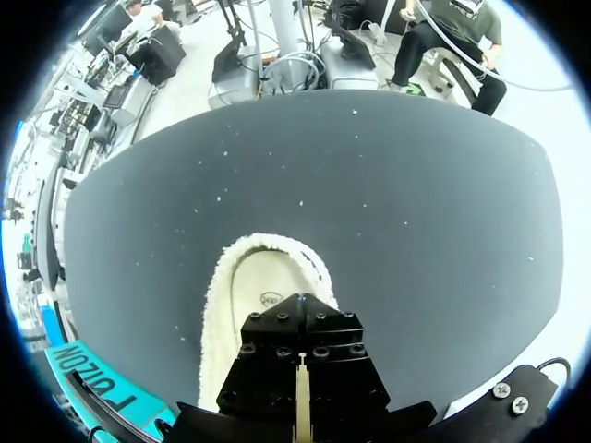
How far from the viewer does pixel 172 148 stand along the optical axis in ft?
0.56

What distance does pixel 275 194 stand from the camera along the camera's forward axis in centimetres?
15.3

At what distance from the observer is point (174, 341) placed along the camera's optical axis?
5.81 inches

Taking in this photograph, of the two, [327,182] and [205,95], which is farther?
[205,95]

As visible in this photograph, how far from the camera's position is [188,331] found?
14.7cm

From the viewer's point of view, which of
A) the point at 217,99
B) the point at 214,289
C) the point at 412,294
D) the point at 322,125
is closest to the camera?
the point at 214,289

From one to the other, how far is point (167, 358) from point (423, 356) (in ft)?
0.89

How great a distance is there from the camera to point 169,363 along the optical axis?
145 millimetres

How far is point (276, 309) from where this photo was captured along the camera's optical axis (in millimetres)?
89

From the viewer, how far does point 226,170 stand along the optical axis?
0.524 feet

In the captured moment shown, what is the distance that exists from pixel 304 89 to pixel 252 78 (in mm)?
256

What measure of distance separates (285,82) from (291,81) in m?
0.03

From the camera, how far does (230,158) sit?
0.16 metres

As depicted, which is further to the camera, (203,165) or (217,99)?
(217,99)

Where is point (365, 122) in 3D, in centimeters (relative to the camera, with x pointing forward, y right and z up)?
(15.4, 5.9, 9.6)

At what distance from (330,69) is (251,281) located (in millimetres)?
938

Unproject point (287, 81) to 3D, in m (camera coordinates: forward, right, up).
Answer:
(0.770, -0.064, 0.720)
